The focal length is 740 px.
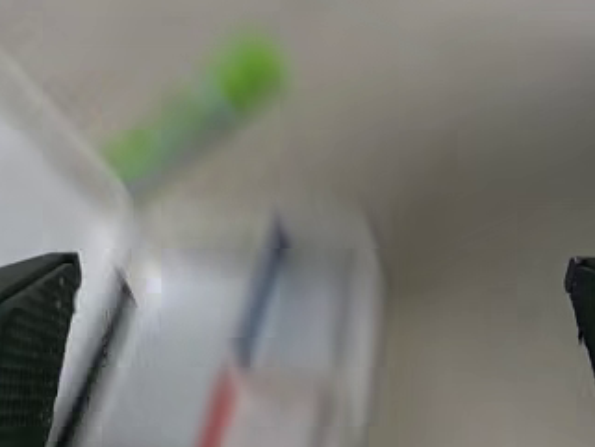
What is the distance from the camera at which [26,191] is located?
0.666ft

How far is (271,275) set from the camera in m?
0.244

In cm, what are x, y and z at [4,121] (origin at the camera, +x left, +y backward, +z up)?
(8.2, -20.1, 2.9)

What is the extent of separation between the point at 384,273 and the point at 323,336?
0.029 m

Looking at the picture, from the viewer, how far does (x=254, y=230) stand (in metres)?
0.258

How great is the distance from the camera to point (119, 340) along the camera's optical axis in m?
0.232

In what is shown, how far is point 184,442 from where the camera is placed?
0.211 m

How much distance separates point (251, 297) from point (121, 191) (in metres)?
0.054

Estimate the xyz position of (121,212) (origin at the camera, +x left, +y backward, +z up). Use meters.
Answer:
(0.056, -0.229, 0.004)

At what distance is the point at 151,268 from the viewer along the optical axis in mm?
252

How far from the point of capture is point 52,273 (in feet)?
0.303

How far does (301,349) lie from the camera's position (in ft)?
0.733

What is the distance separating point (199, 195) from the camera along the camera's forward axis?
0.277m

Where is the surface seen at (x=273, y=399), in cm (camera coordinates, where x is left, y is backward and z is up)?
(0.7, -21.4, -5.2)
